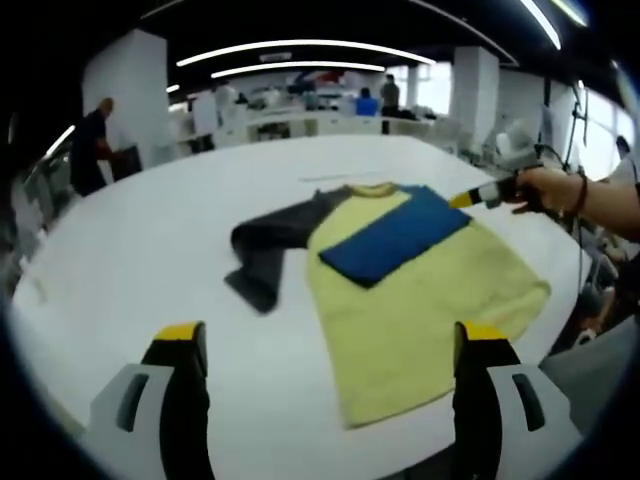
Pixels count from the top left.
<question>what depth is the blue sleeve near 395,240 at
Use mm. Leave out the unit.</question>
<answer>320</answer>
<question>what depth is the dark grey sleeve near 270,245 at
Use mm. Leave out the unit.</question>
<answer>309</answer>
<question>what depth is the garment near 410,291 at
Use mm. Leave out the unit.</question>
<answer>246</answer>
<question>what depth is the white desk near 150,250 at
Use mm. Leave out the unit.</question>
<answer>308</answer>
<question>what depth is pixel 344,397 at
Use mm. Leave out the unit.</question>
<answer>148</answer>
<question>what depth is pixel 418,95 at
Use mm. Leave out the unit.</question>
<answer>4575</answer>
